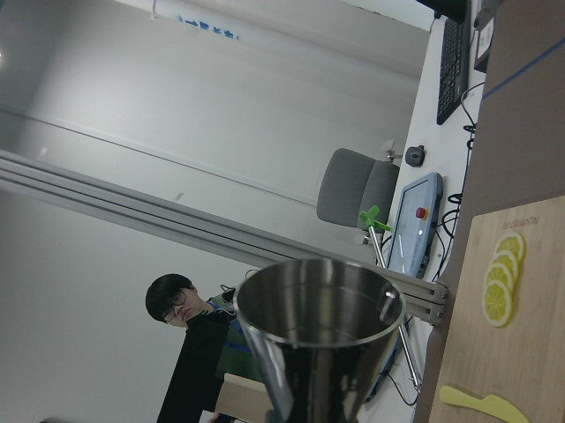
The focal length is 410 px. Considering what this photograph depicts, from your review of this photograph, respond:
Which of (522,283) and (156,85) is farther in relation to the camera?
(156,85)

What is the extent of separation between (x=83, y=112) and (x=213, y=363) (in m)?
2.16

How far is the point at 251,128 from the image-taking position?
9.153 ft

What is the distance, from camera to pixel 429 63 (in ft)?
4.99

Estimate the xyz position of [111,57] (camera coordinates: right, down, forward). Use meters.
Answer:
(-1.167, -1.067, 2.794)

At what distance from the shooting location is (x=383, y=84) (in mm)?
2652

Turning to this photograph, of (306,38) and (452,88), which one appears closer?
(452,88)

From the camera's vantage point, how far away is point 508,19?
77.5 centimetres

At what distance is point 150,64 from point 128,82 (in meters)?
0.19

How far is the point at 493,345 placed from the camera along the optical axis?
519mm

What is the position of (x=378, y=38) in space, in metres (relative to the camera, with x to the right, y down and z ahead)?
(0.562, -1.037, 2.419)

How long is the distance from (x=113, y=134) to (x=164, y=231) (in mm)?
2305

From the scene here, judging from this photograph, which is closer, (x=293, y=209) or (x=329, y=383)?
(x=329, y=383)

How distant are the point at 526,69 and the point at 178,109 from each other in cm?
241.9

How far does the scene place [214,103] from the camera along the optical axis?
110.20 inches

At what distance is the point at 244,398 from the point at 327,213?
52.26 inches

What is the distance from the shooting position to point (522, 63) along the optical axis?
0.68 meters

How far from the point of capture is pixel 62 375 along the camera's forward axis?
2.50m

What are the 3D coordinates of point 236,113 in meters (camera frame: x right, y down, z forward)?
(-0.319, -0.688, 2.800)

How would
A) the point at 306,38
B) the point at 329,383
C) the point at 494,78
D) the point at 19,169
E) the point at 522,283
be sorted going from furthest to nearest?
1. the point at 306,38
2. the point at 494,78
3. the point at 19,169
4. the point at 522,283
5. the point at 329,383

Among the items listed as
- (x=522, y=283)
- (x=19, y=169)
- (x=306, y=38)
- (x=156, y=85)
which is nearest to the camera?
(x=522, y=283)

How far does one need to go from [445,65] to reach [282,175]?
5.105ft

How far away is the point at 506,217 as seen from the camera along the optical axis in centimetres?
57.4
